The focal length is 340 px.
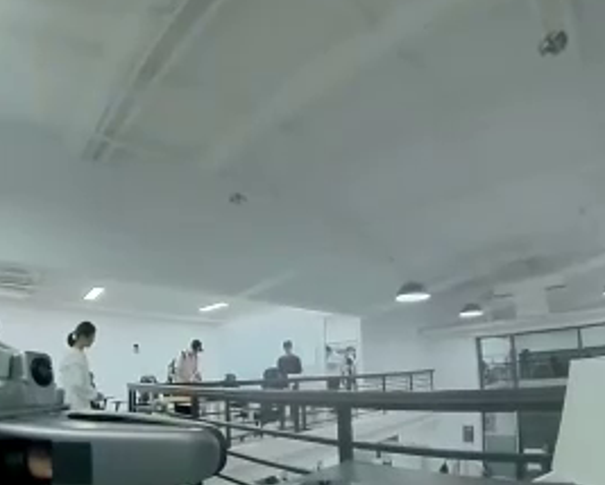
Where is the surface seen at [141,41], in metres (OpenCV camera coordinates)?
(-1.207, -1.552, 2.411)

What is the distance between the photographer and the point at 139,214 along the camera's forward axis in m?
4.249

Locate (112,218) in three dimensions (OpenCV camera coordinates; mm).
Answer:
(-2421, -370, 4177)

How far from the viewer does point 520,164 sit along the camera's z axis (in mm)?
3887

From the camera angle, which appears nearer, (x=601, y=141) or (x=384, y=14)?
(x=384, y=14)

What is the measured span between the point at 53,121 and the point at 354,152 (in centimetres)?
316.7

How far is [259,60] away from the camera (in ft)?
9.520

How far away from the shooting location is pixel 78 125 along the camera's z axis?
3.109 metres

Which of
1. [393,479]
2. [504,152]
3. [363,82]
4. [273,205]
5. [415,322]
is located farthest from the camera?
[415,322]

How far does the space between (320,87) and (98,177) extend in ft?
8.657

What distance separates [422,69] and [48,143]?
12.295 feet

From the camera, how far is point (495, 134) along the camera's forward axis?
3530 mm

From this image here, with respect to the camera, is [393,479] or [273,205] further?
[273,205]

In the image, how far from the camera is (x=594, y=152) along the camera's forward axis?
3.435 meters

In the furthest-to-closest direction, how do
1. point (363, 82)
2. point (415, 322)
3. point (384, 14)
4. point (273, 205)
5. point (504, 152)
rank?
point (415, 322) → point (273, 205) → point (504, 152) → point (363, 82) → point (384, 14)

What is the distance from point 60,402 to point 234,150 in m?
3.945

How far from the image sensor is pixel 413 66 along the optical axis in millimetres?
2923

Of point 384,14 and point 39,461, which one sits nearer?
point 39,461

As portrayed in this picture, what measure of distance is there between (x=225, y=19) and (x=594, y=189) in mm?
4970

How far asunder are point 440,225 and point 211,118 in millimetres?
3679

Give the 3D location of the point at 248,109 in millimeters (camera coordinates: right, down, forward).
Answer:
(-537, -1318, 3398)

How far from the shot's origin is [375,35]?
8.755ft

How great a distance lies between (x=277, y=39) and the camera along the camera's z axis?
273.3cm
